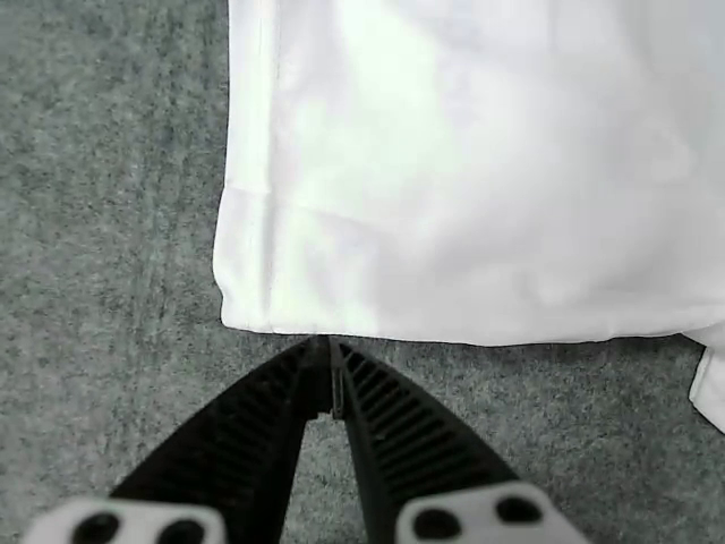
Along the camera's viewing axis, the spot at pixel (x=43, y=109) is nineteen centimetres out.
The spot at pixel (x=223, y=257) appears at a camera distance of nineteen centimetres.
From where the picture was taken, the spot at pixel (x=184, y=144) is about nineteen centimetres away.
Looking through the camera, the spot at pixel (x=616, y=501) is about twenty-one centimetres away.
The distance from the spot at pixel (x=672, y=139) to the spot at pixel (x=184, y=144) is eighteen centimetres.
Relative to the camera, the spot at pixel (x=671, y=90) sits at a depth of nineteen centimetres.
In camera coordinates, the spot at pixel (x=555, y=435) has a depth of twenty centimetres.
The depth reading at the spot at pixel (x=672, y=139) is nineteen centimetres.
